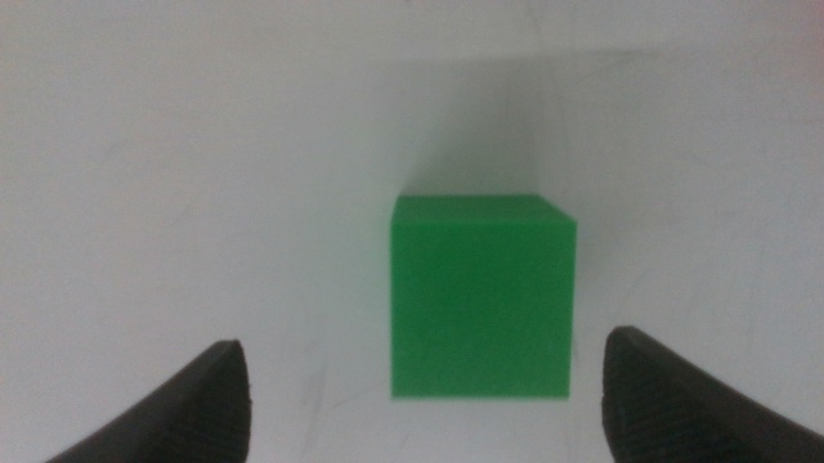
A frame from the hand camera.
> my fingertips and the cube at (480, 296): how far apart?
Roughly 40 mm.
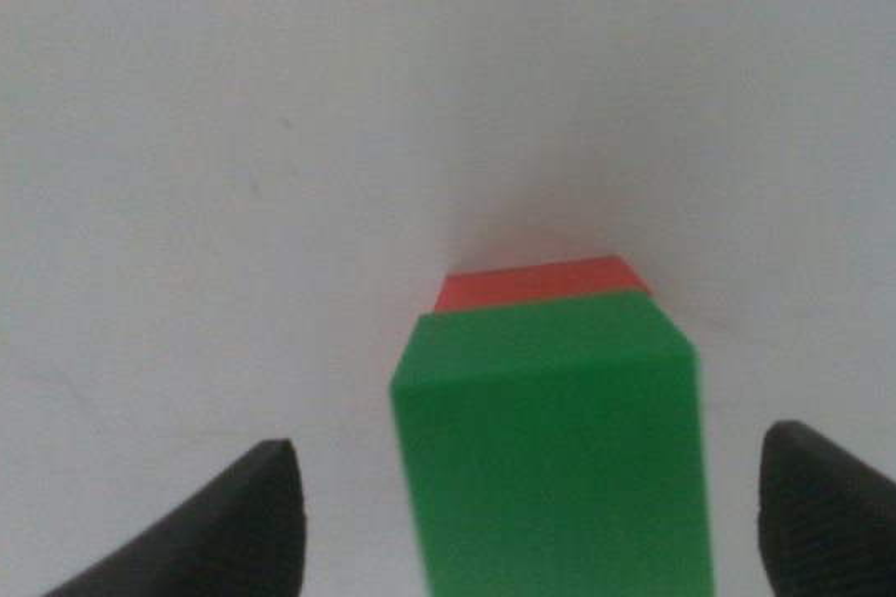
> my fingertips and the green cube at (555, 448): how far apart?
Roughly 8 mm.
